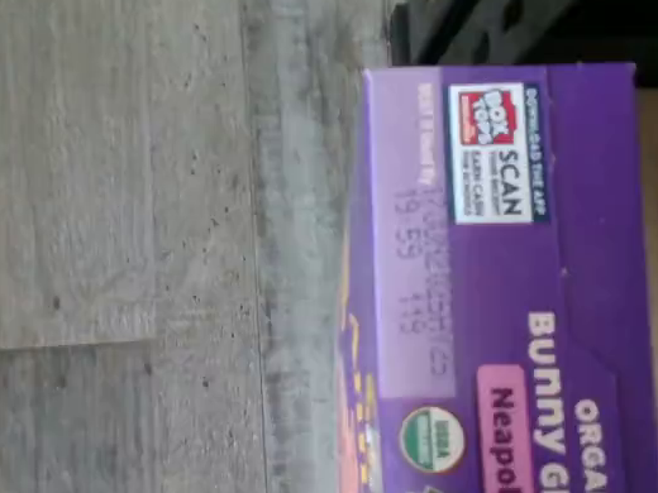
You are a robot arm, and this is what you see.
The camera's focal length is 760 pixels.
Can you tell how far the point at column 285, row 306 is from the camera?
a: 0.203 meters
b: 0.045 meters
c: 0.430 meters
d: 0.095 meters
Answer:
c
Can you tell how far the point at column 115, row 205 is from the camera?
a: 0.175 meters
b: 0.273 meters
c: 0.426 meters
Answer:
c
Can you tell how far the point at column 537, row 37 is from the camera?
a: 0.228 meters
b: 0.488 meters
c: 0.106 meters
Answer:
a
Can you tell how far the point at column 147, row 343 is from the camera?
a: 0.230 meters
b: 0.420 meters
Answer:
b
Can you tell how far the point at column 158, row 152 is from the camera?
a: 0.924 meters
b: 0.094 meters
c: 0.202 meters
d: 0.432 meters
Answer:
d
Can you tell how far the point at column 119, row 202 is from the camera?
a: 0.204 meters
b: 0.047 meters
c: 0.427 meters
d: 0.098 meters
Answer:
c
